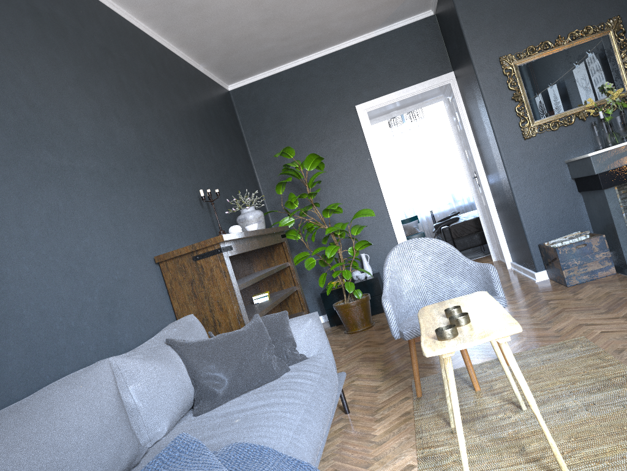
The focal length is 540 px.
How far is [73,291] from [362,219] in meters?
4.21

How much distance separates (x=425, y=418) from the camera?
2.61 m

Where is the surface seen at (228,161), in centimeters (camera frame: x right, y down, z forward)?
(-86, -84, 552)

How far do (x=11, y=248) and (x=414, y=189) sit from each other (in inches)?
360

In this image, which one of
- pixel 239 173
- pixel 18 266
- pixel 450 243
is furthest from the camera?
pixel 450 243

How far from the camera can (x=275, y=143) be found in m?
6.39

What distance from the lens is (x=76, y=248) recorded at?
257 centimetres

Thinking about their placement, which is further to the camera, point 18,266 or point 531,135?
point 531,135

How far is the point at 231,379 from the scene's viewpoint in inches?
92.2

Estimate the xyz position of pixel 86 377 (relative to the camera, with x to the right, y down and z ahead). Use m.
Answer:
(-0.79, 0.46, 1.88)

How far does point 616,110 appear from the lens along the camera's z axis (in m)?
4.75

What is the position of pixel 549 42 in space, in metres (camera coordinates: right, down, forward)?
(2.07, -1.77, 4.77)

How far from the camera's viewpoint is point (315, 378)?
2504mm

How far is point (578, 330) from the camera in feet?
10.5

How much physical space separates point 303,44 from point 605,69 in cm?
294

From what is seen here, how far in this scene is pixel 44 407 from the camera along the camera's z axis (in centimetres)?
164

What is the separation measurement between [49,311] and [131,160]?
4.61 ft

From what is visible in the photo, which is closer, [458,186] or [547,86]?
[547,86]

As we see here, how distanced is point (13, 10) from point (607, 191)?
419 centimetres

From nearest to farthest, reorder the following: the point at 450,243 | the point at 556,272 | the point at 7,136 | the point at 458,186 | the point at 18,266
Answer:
1. the point at 18,266
2. the point at 7,136
3. the point at 556,272
4. the point at 450,243
5. the point at 458,186

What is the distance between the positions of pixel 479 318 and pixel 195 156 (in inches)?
129

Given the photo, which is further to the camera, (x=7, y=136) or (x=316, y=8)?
(x=316, y=8)

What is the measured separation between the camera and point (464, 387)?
9.37 feet
